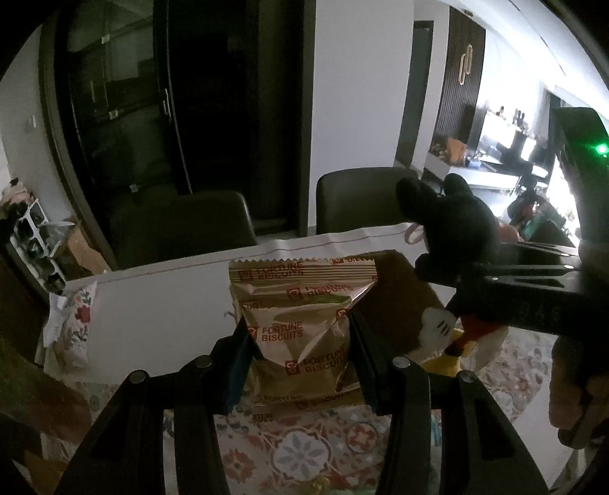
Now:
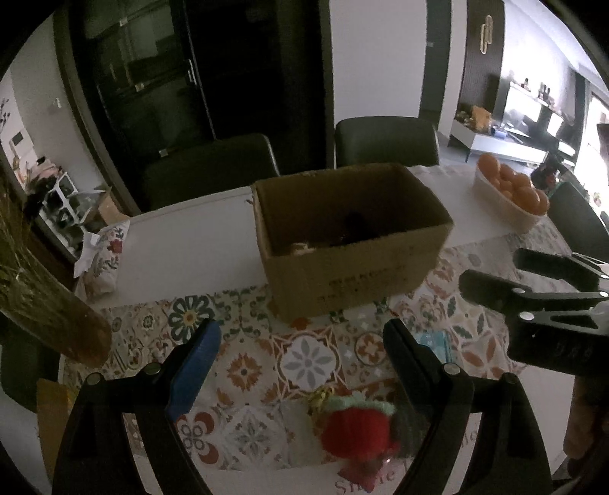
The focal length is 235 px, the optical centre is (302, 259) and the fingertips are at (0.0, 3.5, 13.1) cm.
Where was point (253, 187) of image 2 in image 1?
[230, 272]
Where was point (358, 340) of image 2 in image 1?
[349, 432]
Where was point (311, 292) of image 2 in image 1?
[298, 392]
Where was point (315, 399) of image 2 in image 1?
[313, 491]
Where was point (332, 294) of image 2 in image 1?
[319, 394]
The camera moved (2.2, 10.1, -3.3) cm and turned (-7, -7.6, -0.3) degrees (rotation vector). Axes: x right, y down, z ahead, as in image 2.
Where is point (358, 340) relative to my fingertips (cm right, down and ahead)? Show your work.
In image 1: (349, 432)
Lens distortion: too large to triangulate
Depth ≈ 32.0 cm
Right of the camera ≈ 8.2 cm
Down from the camera ≈ 11.9 cm
Offset = (right, down, depth) - fingertips = (8.2, 11.9, 32.0) - (0.0, 3.5, 13.1) = (8.2, 8.4, 18.9) cm
Between the fingers? no
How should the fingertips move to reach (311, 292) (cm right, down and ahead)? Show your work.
In image 1: (298, 392)
Lens distortion: too large to triangulate
Depth ≈ 28.2 cm
Right of the camera = (x - centre x) · depth / focal length = (311 - 302) · 28.2 / 235 = 1.1 cm
Down from the camera = (y - centre y) · depth / focal length = (292 - 259) · 28.2 / 235 = 4.0 cm
Offset = (right, down, depth) - fingertips = (1.1, 4.0, 28.2) - (0.0, 3.5, 13.1) = (1.1, 0.5, 15.1) cm
Between the fingers? no
